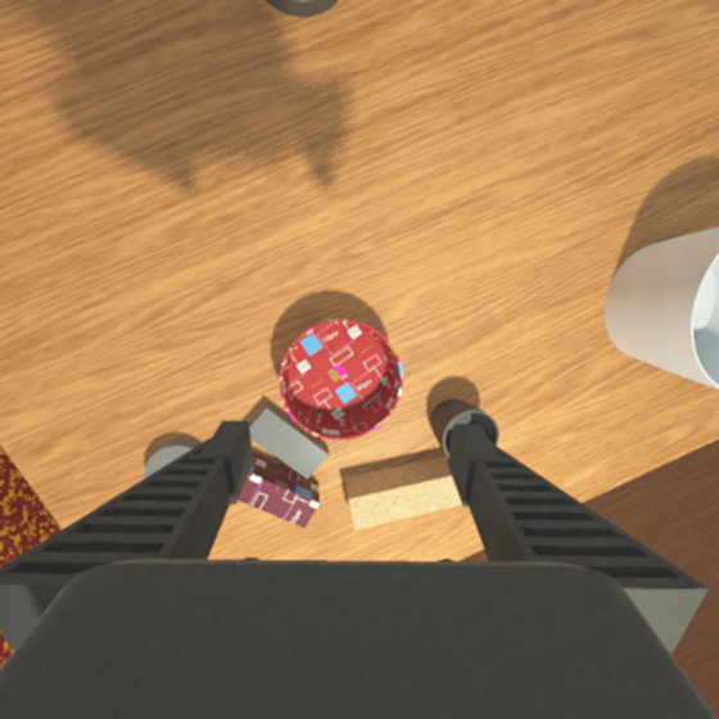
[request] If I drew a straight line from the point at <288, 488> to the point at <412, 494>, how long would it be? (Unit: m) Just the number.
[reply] 0.122
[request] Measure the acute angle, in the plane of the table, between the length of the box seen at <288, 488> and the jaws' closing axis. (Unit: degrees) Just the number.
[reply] 29
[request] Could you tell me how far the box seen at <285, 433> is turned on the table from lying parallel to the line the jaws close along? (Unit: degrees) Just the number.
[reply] 41
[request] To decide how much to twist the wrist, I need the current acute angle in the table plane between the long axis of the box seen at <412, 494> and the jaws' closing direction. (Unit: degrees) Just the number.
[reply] 11
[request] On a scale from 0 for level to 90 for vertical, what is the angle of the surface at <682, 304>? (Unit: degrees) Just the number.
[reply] 85
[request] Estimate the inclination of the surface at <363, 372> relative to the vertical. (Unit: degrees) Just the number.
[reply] 90
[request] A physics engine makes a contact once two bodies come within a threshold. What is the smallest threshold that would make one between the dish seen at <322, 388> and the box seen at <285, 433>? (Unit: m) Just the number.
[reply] 0.015
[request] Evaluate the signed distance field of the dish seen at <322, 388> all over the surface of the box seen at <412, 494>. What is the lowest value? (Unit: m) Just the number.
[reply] 0.063
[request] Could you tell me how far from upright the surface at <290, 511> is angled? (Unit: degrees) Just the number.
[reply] 90
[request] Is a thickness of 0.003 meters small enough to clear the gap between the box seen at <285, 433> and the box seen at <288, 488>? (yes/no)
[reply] yes
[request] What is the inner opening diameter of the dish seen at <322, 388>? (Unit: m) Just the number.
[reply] 0.105
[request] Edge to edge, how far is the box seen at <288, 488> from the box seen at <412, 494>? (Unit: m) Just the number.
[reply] 0.028
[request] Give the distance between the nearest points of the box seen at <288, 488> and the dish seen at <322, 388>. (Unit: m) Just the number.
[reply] 0.061
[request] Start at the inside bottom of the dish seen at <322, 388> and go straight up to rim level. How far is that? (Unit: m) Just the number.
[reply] 0.040
